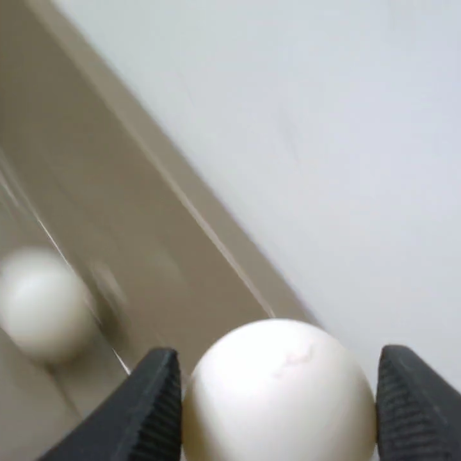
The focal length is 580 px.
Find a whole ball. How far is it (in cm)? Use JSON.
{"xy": [280, 404], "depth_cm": 10.7}
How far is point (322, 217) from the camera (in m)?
0.23
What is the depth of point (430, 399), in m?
0.09
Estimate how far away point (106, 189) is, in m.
0.29
